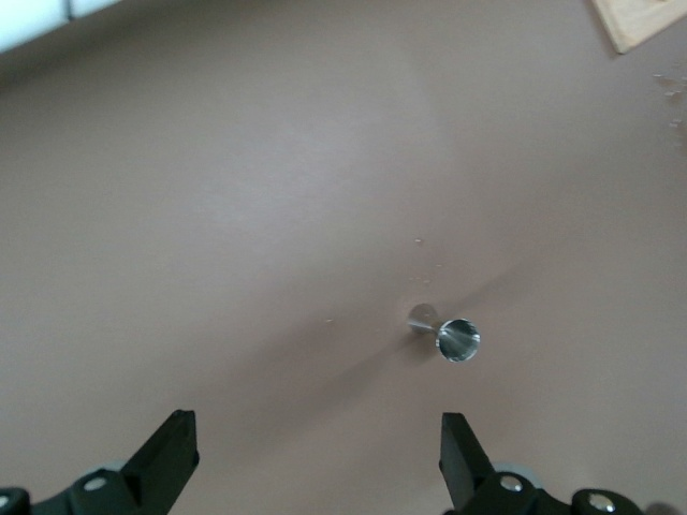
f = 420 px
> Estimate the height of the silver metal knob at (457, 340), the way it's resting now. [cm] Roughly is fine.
about 10 cm
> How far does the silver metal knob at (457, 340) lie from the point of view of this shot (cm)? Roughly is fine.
about 47 cm
